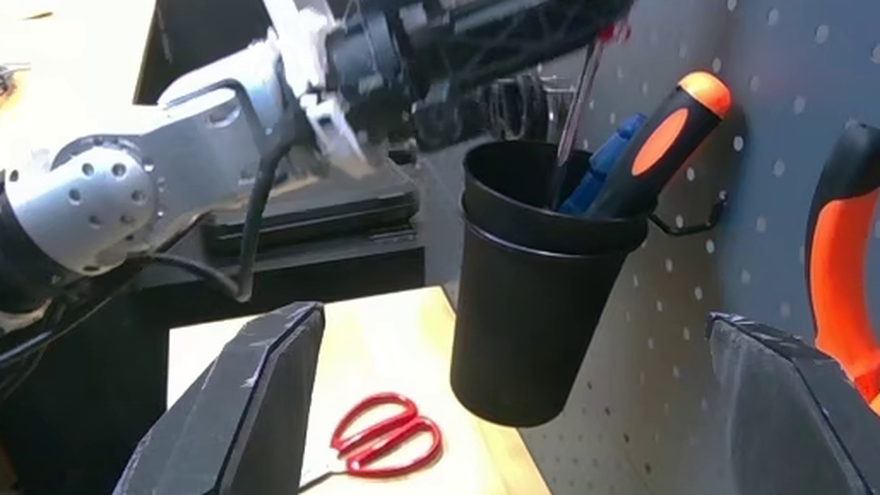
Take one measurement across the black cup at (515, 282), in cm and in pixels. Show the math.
True size ≈ 6.5 cm
Opposite edges: (461, 279), (612, 290)
Apparent size = √((612 − 461)² + (290 − 279)²) = 151 px
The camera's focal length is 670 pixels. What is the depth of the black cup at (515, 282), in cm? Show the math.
Distance from the camera = focal length × true size ÷ apparent size = 670 × 6.5 ÷ 151 = 28.8 cm
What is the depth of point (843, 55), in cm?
21.6
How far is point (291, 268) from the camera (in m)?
0.981
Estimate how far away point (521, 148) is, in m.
0.313
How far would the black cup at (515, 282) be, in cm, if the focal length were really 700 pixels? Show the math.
Distance from the camera = focal length × true size ÷ apparent size = 700 × 6.5 ÷ 151 = 30.1 cm
